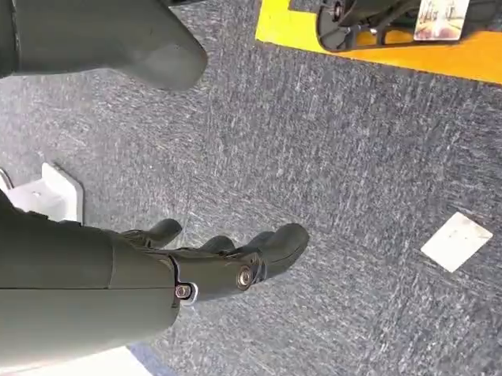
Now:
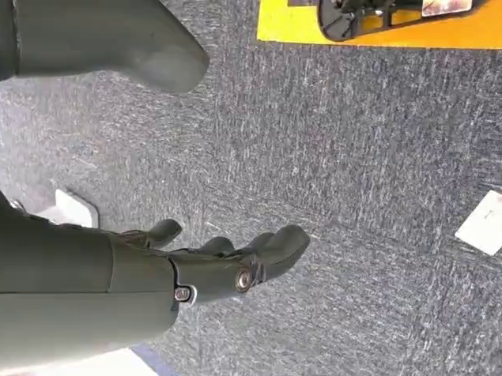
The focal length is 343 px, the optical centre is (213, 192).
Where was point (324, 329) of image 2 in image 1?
[292, 324]
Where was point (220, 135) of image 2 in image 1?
[210, 128]
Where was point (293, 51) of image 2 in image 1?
[289, 55]
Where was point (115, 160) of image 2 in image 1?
[104, 141]
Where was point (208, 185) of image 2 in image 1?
[194, 176]
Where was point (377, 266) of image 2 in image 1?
[347, 271]
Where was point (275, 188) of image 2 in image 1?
[259, 186]
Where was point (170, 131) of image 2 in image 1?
[162, 118]
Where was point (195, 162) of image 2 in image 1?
[184, 152]
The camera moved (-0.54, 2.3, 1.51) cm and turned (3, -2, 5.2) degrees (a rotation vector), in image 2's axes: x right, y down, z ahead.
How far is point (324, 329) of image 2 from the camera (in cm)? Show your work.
Match in image 1: (292, 324)
Lens distortion: small
With the camera's turn undone = (292, 324) rotated by (-3, 2, -5.2) degrees = (319, 338)
Parallax in y = 338 - 329 = 9 px, too small to triangulate
Depth ≈ 68.2 cm
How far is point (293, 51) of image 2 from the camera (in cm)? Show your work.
Match in image 1: (289, 55)
Lens distortion: small
With the camera's turn undone = (289, 55) rotated by (-3, 2, -5.2) degrees = (288, 68)
Parallax in y = 68 - 51 = 17 px
Pixels from centre = 68 - 192 = -124 px
Depth = (focal length · move down - pixels from centre · move ahead) / parallax = (343 · 2.3 - (-124) · 1.51) / 17 = (788.9 - (-187.24)) / 17 = 976.14 / 17 = 57.4 cm
